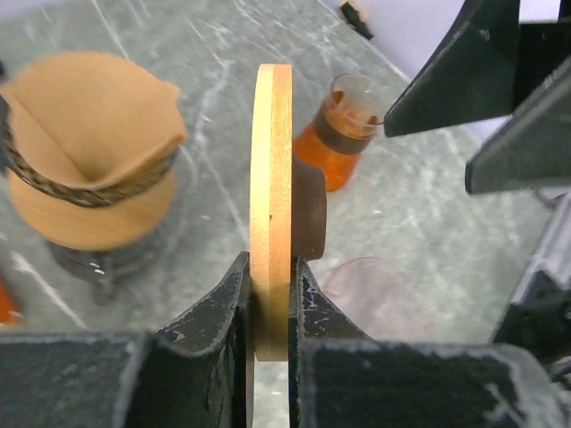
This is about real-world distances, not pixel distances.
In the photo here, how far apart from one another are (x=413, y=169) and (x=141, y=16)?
1.465 ft

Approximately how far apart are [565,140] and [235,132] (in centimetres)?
42.4

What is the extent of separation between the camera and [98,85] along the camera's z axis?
0.273m

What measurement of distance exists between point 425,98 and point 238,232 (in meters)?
0.284

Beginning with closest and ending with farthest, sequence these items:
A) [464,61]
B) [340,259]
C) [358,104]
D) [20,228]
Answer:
1. [464,61]
2. [20,228]
3. [358,104]
4. [340,259]

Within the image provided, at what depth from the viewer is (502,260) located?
0.554 meters

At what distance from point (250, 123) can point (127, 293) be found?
266mm

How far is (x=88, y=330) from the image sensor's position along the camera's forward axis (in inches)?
14.33

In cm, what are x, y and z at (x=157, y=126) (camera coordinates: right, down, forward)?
(-8.8, -6.0, 27.5)

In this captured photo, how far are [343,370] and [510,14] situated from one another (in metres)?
0.235

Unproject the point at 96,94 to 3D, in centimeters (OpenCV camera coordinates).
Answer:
(-13.1, -8.3, 27.7)

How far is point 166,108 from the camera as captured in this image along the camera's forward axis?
27.4 centimetres

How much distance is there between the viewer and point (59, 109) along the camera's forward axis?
0.270m

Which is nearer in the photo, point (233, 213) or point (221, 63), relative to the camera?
point (233, 213)

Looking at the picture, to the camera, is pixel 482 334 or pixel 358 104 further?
pixel 482 334

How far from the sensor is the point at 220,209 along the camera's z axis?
45.9 centimetres

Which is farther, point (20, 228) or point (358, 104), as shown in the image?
point (358, 104)

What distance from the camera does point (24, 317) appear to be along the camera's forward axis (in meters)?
0.354

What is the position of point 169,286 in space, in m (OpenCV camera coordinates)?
(-0.117, 0.073, 0.403)

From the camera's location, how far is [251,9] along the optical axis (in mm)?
638

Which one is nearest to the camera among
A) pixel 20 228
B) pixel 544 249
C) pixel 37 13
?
pixel 20 228

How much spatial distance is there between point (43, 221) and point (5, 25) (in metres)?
0.346

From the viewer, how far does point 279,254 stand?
0.371 ft
